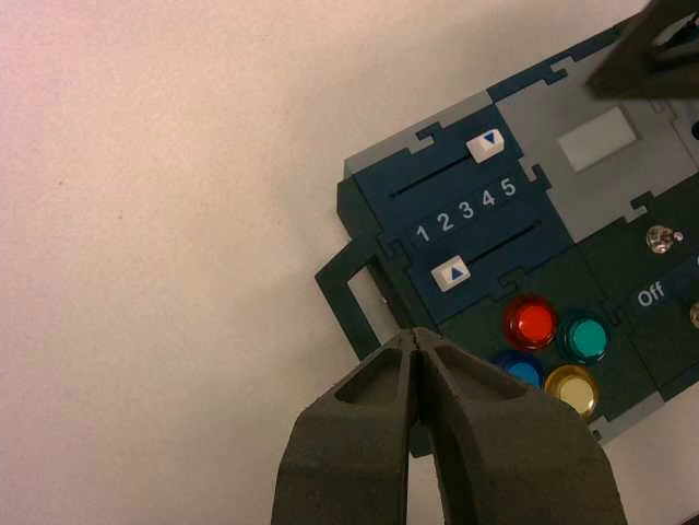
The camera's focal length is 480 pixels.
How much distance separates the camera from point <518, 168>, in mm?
Somewhere near 281 mm.

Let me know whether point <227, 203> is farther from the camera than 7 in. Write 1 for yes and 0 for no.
1

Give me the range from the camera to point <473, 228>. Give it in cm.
About 27.5 cm from the camera.

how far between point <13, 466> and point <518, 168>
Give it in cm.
About 38.8 cm, straight-line.

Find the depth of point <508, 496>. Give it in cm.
The depth is 6.8 cm.

